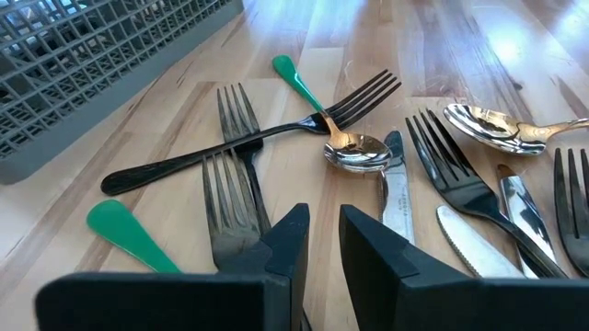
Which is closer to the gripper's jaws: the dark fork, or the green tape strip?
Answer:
the dark fork
